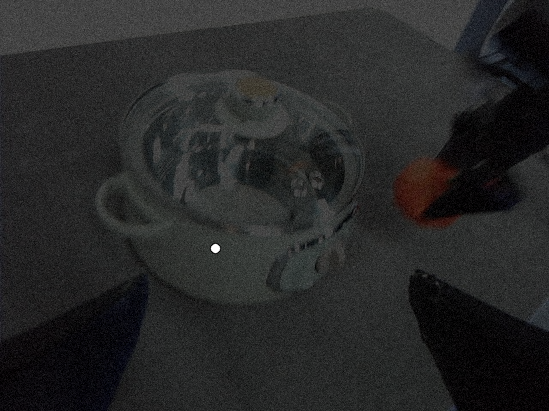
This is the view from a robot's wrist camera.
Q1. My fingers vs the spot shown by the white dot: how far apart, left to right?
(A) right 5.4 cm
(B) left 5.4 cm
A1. B

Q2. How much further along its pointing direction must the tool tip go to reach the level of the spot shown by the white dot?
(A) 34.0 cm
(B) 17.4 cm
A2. B

